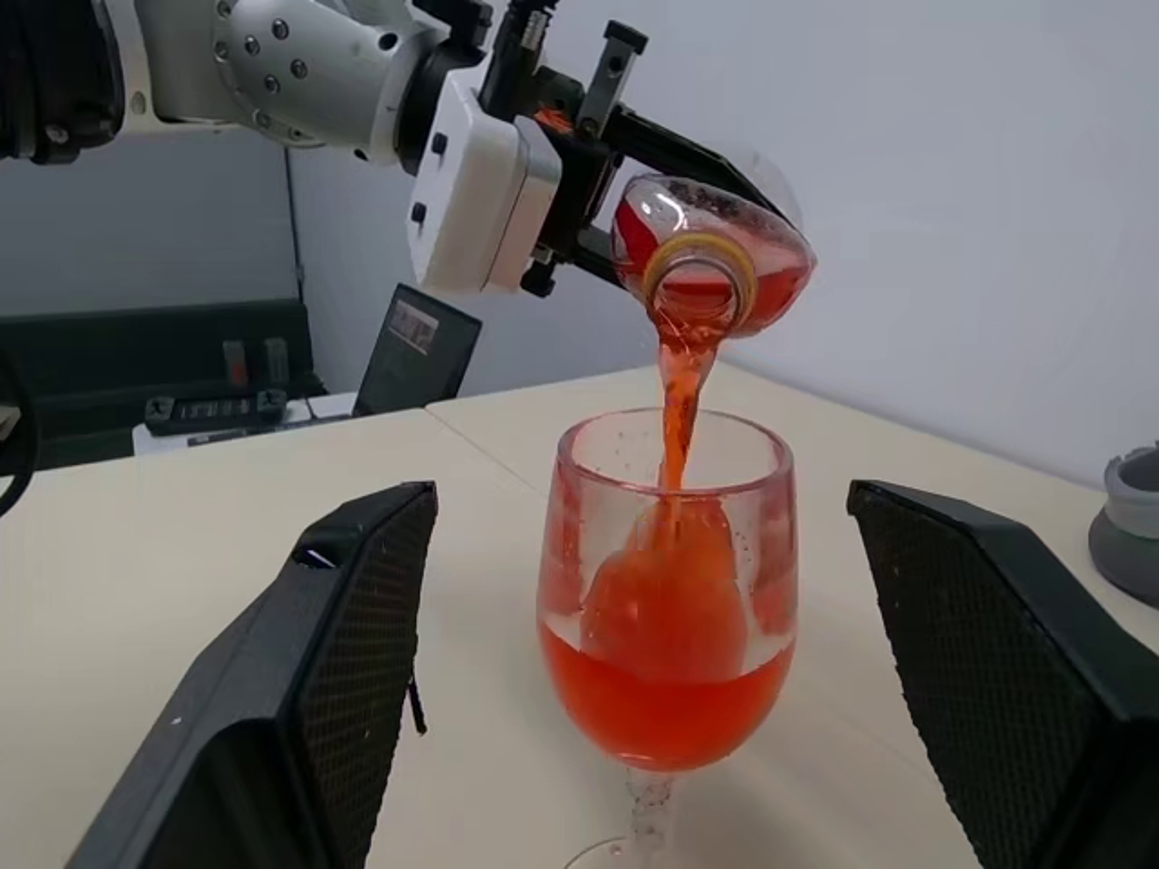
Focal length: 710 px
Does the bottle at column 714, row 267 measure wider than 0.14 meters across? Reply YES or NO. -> NO
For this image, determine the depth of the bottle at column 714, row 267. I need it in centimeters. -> Around 19.4 centimeters
